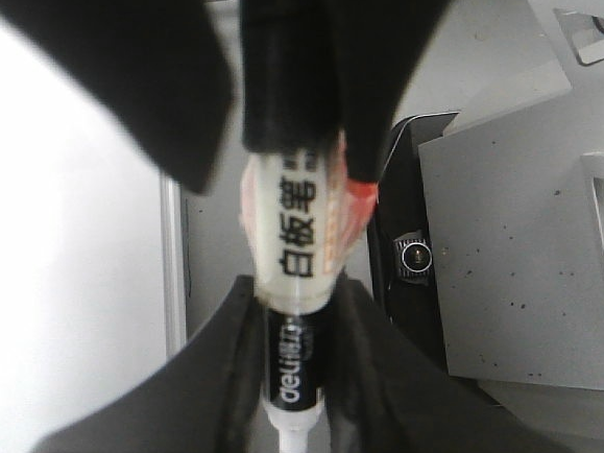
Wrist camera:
A string stretched from point <485, 80> to point <292, 134> would measure one hundred sixteen centimetres.
Point <410, 261> appears at a camera distance of eighty-seven centimetres.
Along the camera's viewing axis, point <292, 134> is eight centimetres out.
The distance from point <303, 357> to point <342, 168> is four centimetres.
In camera coordinates, point <485, 80> has a depth of one hundred twelve centimetres.
From point <410, 261> to point <303, 381> it is seventy-eight centimetres.
The image puts point <342, 168> at a depth of nine centimetres.
